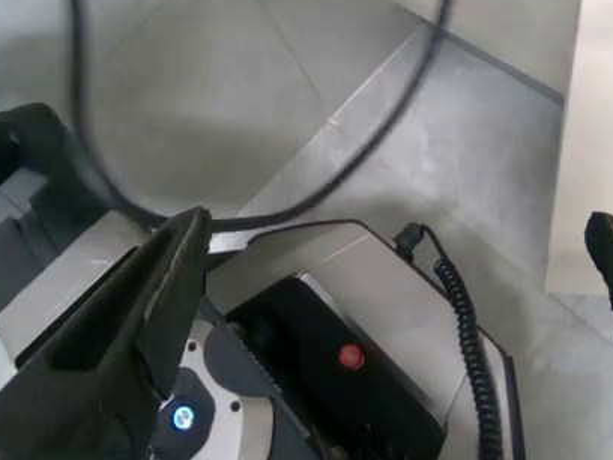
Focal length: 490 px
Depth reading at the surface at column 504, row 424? 0.691 metres.
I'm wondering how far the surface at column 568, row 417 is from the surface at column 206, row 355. 0.483 metres.
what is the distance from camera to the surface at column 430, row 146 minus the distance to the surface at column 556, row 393 0.194 metres.
